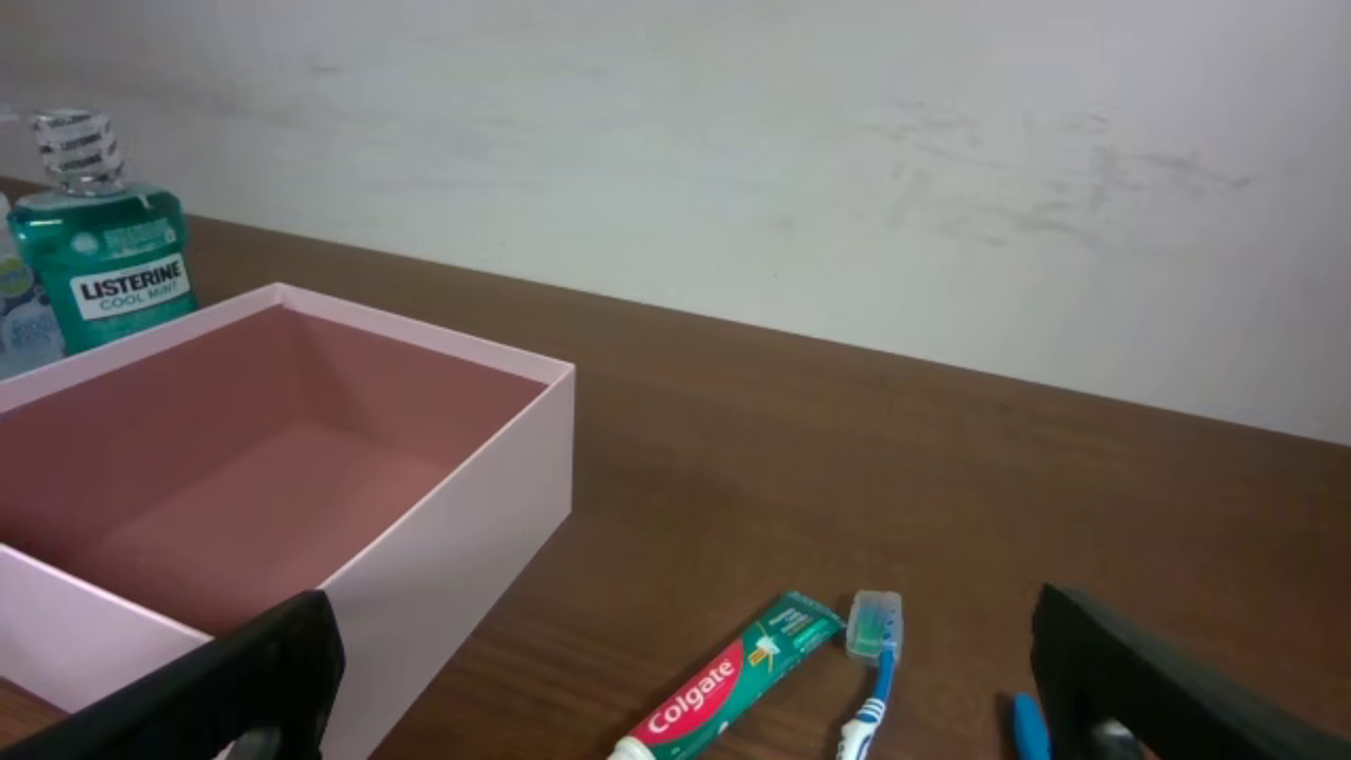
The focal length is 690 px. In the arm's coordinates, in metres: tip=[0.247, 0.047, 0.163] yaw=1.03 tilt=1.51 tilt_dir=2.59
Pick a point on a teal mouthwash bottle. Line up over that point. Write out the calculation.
Teal mouthwash bottle: pixel (100, 231)
Where the gripper would land: below the picture
Error right in the picture ≈ -0.302 m
Error up in the picture ≈ 0.289 m
Picture right, in the arm's axes = (cos(yaw), sin(yaw)) = (cos(1.03), sin(1.03)) = (0.515, 0.857)
Picture up, in the arm's axes = (-sin(yaw), cos(yaw)) = (-0.857, 0.515)
Move = error right · picture right + error up · picture up = -0.302 · (0.515, 0.857) + 0.289 · (-0.857, 0.515) = (-0.403, -0.110) m
New position = tip + move = (0.247, 0.047) + (-0.403, -0.110) = (-0.156, -0.063) m
Distance to move = √((-0.403)² + (-0.110)²) = 0.418 m
Lined up before the move (within 0.02 m)? 0.418 ≥ 0.02, so no
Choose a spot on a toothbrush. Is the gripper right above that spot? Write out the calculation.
Toothbrush: pixel (874, 634)
Where the gripper would land: below the picture
Error right in the picture ≈ 0.108 m
Error up in the picture ≈ 0.150 m
Picture right, in the arm's axes = (cos(yaw), sin(yaw)) = (cos(1.03), sin(1.03)) = (0.515, 0.857)
Picture up, in the arm's axes = (-sin(yaw), cos(yaw)) = (-0.857, 0.515)
Move = error right · picture right + error up · picture up = 0.108 · (0.515, 0.857) + 0.150 · (-0.857, 0.515) = (-0.073, 0.170) m
New position = tip + move = (0.247, 0.047) + (-0.073, 0.170) = (0.174, 0.217) m
Distance to move = √((-0.073)² + 0.170²) = 0.185 m
Lined up (within 0.02 m)? 0.185 ≥ 0.02, so no
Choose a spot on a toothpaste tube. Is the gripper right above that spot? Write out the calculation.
Toothpaste tube: pixel (682, 727)
Where the gripper would land: below the picture
Error right in the picture ≈ 0.021 m
Error up in the picture ≈ 0.098 m
Picture right, in the arm's axes = (cos(yaw), sin(yaw)) = (cos(1.03), sin(1.03)) = (0.515, 0.857)
Picture up, in the arm's axes = (-sin(yaw), cos(yaw)) = (-0.857, 0.515)
Move = error right · picture right + error up · picture up = 0.021 · (0.515, 0.857) + 0.098 · (-0.857, 0.515) = (-0.073, 0.068) m
New position = tip + move = (0.247, 0.047) + (-0.073, 0.068) = (0.174, 0.115) m
Distance to move = √((-0.073)² + 0.068²) = 0.100 m
Lined up (within 0.02 m)? 0.100 ≥ 0.02, so no
